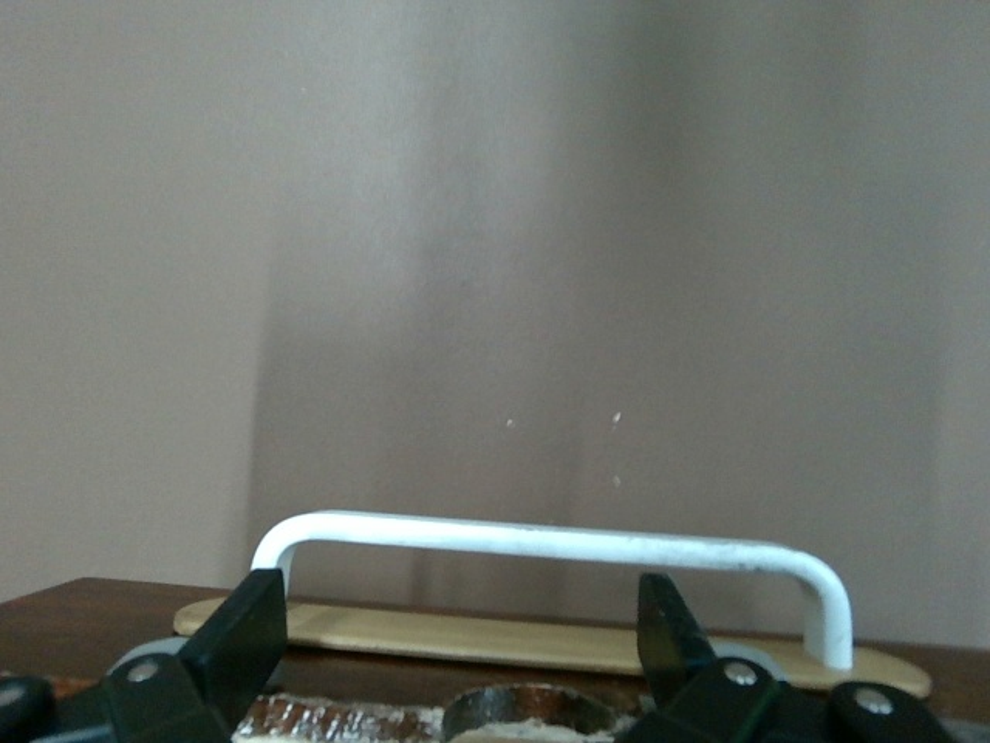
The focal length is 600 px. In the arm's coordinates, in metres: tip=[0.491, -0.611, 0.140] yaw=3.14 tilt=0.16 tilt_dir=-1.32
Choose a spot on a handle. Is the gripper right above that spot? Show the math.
Handle: pixel (540, 539)
Spot straight below the gripper: (493, 514)
Gap right in the image ≈ 0.023 m
Gap up in the image ≈ 0.014 m, ignoring height (the point only appears below the landing spot because of the viewpoint)
Image right, in the arm's axes = (cos(yaw), sin(yaw)) = (cos(3.14), sin(3.14)) = (-1.000, 0.002)
Image up, in the arm's axes = (-sin(yaw), cos(yaw)) = (-0.002, -1.000)
Move = gap right * image right + gap up * image up = 0.023 * (-1.000, 0.002) + 0.014 * (-0.002, -1.000) = (-0.023, -0.014) m
Goal = tip + move = (0.491, -0.611) + (-0.023, -0.014) = (0.468, -0.625) m
Distance to move = sqrt((-0.023)^2 + (-0.014)^2) = 0.027 m
Lined up (within 0.02 m)? 0.027 >= 0.02, so no
